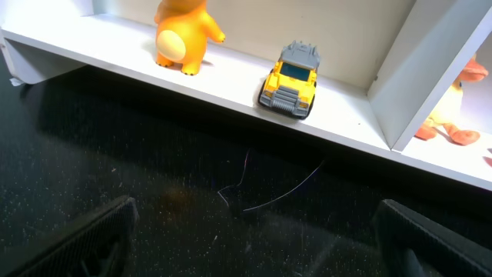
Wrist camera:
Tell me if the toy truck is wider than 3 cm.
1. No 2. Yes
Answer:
2.
